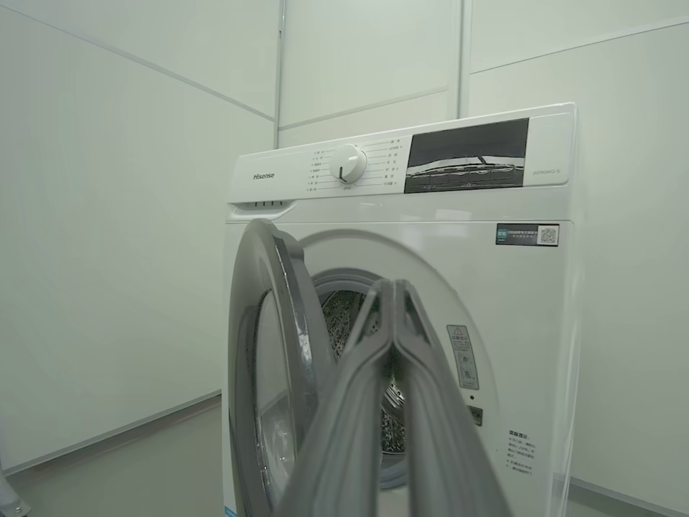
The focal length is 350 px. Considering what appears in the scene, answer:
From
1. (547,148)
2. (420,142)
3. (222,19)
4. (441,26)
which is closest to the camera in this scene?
(547,148)

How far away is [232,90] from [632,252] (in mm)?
1080

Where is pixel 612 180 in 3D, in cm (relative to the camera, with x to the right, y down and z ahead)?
(40.6, -11.8, 49.7)

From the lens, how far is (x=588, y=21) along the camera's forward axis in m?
0.456

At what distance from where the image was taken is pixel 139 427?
1161 mm

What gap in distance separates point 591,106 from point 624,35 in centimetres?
9.8

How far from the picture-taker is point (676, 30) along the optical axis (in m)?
0.397

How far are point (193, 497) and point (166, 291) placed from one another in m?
0.532

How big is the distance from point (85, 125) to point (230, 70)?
41.1 cm

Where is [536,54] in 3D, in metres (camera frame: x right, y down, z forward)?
(0.289, -0.309, 0.503)

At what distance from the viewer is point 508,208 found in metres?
0.292

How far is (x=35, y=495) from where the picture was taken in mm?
868

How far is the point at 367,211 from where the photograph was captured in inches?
14.88

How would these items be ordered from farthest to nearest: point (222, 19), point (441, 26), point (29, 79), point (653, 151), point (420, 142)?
1. point (222, 19)
2. point (29, 79)
3. point (441, 26)
4. point (653, 151)
5. point (420, 142)

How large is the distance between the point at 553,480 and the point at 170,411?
1.133 metres

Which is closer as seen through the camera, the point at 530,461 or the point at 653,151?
the point at 530,461

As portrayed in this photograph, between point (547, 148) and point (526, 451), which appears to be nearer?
point (547, 148)

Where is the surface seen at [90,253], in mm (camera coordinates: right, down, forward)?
(-616, -13, 907)

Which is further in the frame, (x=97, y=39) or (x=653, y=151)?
(x=97, y=39)

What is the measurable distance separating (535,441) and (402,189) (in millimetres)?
289

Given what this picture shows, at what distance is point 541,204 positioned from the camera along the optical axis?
276 mm

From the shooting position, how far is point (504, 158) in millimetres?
293

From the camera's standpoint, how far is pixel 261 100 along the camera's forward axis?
115.7cm
